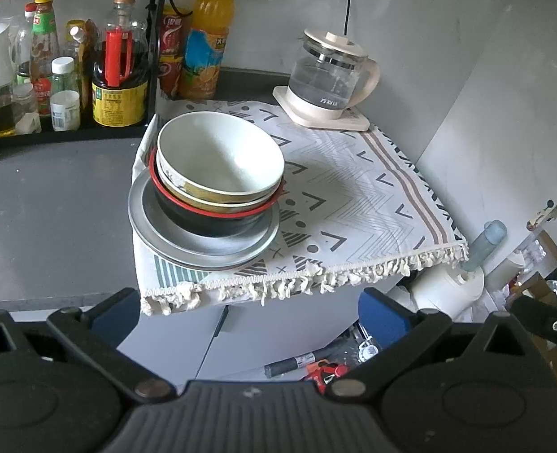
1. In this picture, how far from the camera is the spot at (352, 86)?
67.9 cm
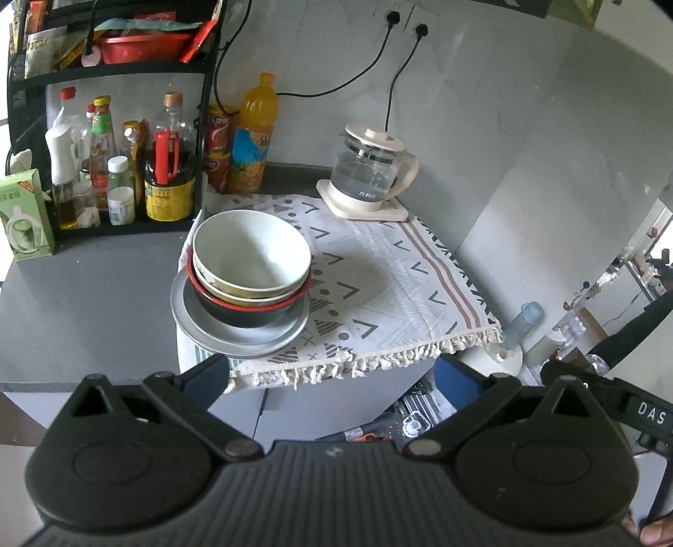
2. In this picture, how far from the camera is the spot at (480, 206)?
120.1 cm
